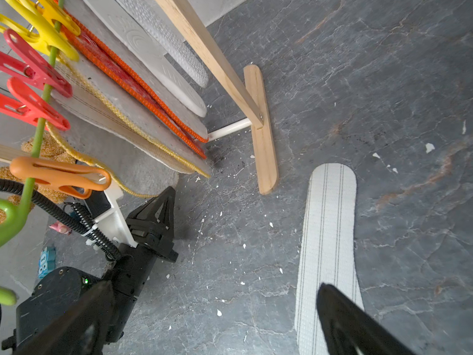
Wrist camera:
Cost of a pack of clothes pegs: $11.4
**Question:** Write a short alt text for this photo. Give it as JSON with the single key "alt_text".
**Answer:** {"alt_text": "Colourful clips and hanging fabric beside a wooden stand on a grey floor, with a robot arm and a long pale padded strip nearby"}

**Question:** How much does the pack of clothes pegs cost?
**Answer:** The pack of clothes pegs costs $11.4.

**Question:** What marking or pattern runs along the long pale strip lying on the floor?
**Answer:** Lengthwise stitched lines

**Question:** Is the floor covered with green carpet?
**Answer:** No, the floor is a hard grey surface.

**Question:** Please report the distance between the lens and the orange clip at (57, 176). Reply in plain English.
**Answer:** Looks like 14.7 cm.

